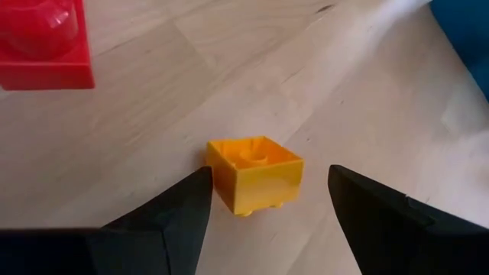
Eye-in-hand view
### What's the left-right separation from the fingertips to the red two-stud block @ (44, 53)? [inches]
left 3.1in

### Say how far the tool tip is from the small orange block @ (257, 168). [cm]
1.2cm

